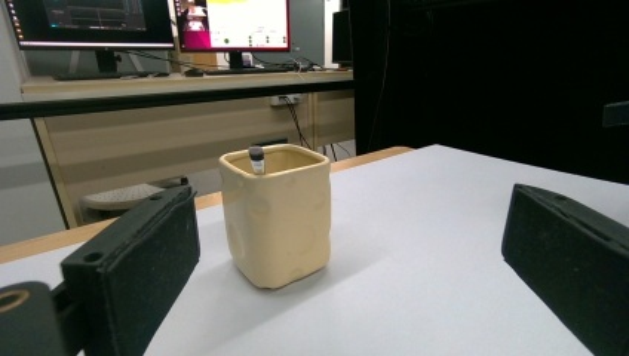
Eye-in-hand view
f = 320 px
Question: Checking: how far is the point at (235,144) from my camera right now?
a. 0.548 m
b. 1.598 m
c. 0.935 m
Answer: b

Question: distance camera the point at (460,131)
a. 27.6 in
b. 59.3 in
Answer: b

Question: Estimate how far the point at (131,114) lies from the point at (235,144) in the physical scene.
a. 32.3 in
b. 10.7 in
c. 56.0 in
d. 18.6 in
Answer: d

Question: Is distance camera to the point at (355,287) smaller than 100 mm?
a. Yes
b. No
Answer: b

